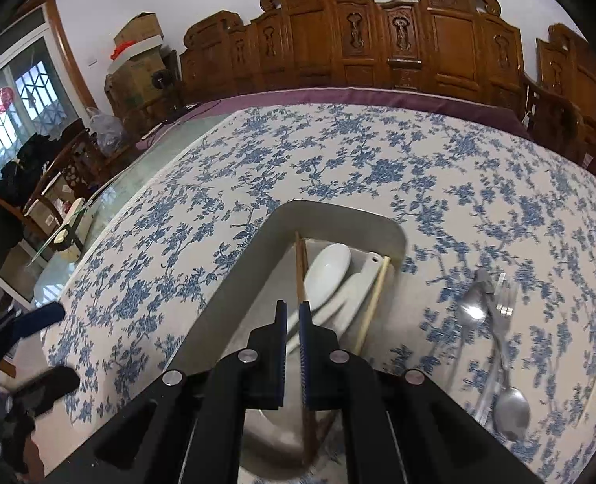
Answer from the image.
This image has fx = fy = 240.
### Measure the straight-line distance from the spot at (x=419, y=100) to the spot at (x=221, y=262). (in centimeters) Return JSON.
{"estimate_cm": 95.4}

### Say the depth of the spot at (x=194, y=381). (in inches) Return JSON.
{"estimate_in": 2.6}

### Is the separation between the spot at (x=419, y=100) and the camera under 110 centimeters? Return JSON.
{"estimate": true}

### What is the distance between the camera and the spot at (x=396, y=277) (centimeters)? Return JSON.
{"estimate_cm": 21.1}

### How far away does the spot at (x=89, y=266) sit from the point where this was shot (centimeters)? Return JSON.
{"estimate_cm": 32.8}

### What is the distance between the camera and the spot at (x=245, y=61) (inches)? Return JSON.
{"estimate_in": 44.4}

